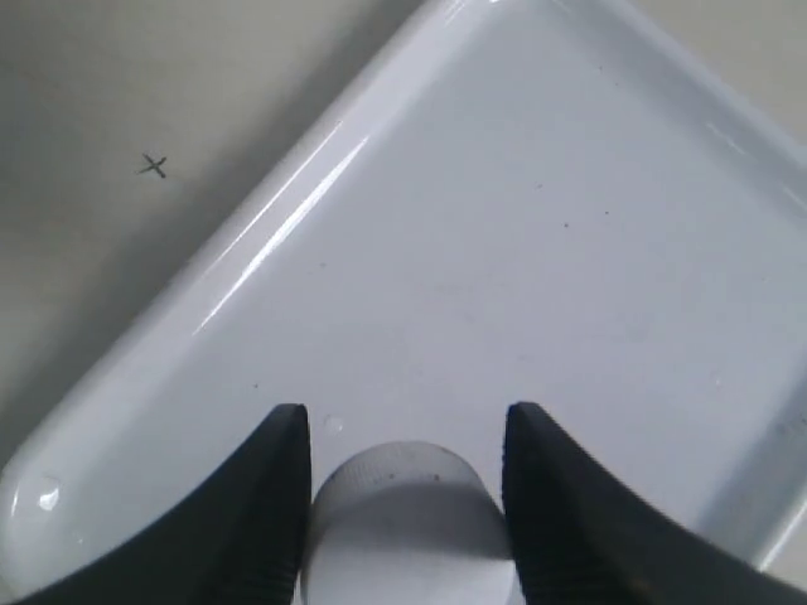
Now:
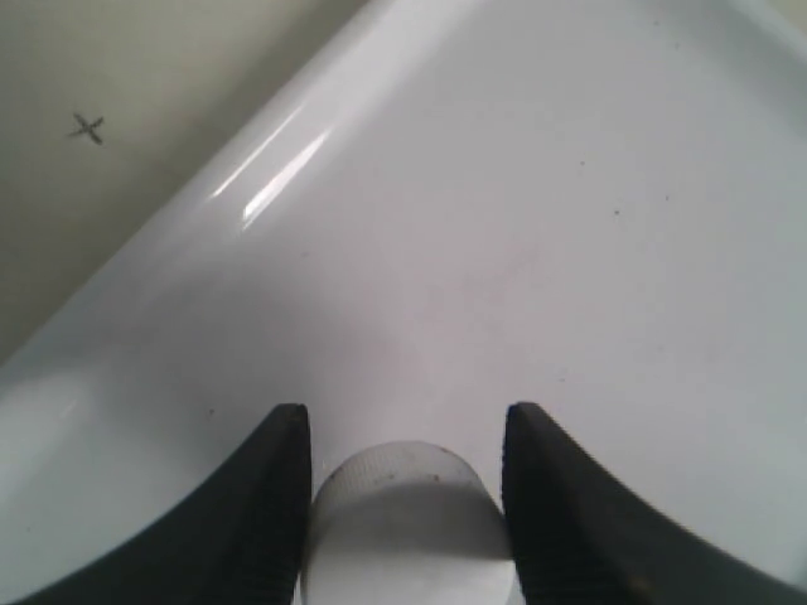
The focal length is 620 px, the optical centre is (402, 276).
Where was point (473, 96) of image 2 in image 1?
[461, 135]
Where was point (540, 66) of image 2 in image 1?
[516, 109]
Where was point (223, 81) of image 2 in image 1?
[258, 125]
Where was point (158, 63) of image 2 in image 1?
[206, 112]
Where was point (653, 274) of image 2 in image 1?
[606, 280]
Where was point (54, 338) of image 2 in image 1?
[132, 333]
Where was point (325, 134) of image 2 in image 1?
[341, 169]
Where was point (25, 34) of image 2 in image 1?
[99, 89]
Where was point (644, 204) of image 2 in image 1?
[601, 223]
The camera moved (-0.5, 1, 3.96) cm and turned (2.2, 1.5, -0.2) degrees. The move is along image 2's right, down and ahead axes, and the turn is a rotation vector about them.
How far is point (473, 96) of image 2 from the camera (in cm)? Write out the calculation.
In image 1: (461, 135)
Lens distortion: small
With the camera's turn undone = (461, 135) rotated by (-2.2, -1.5, 0.2) degrees = (445, 160)
Disparity in y = 160 - 96 = 64 px
Pixels from centre = 160 - 276 = -116 px
Depth = (focal length × move down - pixels from centre × move ahead) / disparity = (620 × 1 - (-116) × 3.96) / 64 = (620 - (-459.36)) / 64 = 1079.36 / 64 = 16.9 cm
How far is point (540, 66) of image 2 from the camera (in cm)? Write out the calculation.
In image 1: (516, 109)
Lens distortion: small
With the camera's turn undone = (516, 109) rotated by (-2.2, -1.5, 0.2) degrees = (499, 135)
Disparity in y = 135 - 66 = 69 px
Pixels from centre = 135 - 276 = -141 px
Depth = (focal length × move down - pixels from centre × move ahead) / disparity = (620 × 1 - (-141) × 3.96) / 69 = (620 - (-558.36)) / 69 = 1178.36 / 69 = 17.1 cm
